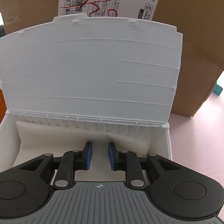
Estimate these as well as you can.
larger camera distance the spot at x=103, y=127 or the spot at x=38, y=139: spot at x=38, y=139
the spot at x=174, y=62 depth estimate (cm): 9.9
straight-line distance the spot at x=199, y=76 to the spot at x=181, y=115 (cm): 11.4
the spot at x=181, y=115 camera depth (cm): 27.3
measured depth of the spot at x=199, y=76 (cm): 18.3
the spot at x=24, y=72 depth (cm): 10.8
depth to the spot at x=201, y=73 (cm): 17.8
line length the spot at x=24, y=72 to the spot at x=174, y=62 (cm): 14.6
